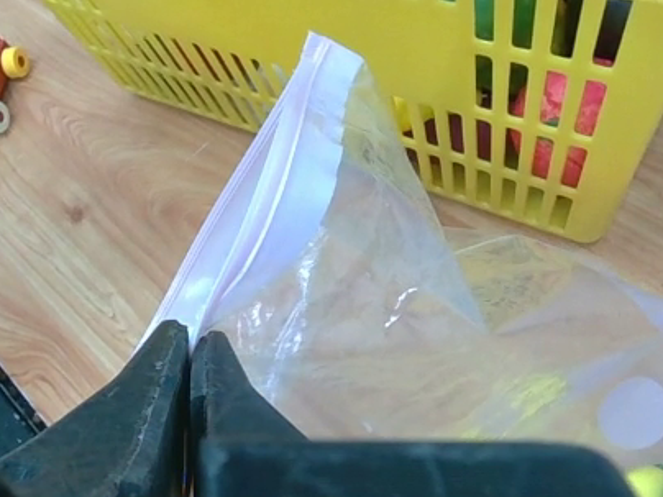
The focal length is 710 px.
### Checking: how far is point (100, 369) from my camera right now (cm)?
44.8 cm

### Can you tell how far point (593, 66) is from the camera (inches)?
10.9 in

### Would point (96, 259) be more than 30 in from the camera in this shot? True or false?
false

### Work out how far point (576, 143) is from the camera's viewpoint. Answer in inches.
13.0 in

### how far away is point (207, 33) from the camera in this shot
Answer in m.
0.388 m

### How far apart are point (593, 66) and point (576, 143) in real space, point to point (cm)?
5.8 cm

